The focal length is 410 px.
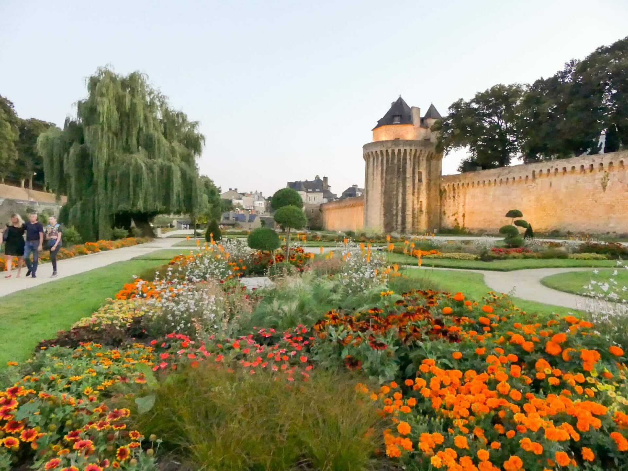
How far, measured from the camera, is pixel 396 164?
3192cm

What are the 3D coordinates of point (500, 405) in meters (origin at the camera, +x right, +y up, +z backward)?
(1.05, -0.96, -2.32)

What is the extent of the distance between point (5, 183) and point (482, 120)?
4664cm

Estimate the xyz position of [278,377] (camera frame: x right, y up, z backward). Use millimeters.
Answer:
(-229, -918, -2648)

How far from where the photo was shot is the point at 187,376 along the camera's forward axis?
104 inches

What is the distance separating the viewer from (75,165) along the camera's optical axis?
17.3 metres

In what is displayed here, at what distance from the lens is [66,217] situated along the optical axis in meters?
17.8

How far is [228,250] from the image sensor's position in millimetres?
9500

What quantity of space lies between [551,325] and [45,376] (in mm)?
3832

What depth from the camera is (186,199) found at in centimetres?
1967

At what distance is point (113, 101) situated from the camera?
17547 mm

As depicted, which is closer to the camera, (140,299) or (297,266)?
(140,299)

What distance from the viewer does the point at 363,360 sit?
312cm

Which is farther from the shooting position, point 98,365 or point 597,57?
point 597,57

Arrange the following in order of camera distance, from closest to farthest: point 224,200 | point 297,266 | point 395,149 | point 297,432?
1. point 297,432
2. point 297,266
3. point 395,149
4. point 224,200

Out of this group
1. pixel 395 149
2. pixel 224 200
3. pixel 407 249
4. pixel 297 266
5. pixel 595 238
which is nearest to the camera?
pixel 297 266

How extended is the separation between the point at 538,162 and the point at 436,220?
28.4 ft

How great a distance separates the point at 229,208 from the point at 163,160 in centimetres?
5494

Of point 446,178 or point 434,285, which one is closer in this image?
point 434,285

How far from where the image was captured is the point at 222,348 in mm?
3682

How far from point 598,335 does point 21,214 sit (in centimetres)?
3159

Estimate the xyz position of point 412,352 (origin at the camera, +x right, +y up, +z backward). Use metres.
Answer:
(0.76, -0.90, -3.16)

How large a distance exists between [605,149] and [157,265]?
90.2 feet
